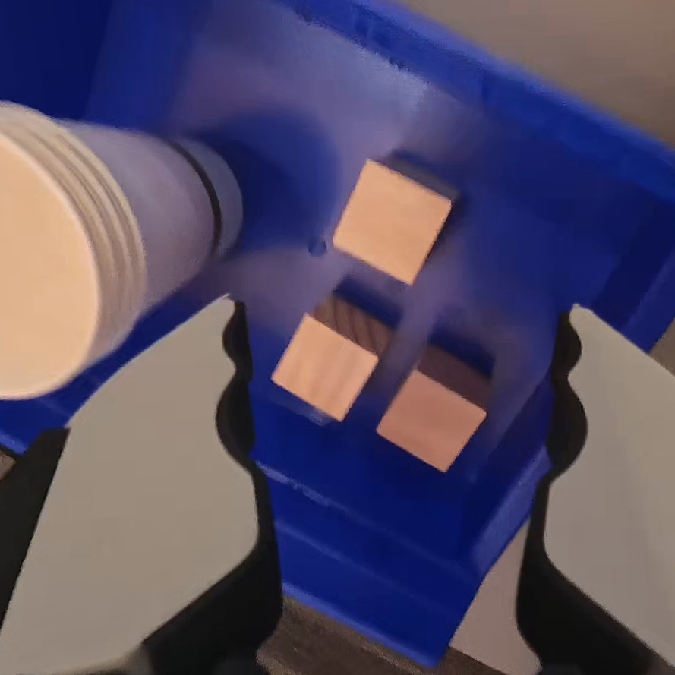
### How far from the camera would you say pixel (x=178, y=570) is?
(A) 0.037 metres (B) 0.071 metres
B

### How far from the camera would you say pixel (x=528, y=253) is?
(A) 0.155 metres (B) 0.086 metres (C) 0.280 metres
C

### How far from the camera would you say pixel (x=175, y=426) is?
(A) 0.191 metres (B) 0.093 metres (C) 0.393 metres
B

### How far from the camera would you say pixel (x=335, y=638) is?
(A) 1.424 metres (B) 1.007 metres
A

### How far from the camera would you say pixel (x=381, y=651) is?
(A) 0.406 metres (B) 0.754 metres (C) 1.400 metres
C

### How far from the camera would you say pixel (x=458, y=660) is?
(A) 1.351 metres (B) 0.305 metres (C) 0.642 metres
A

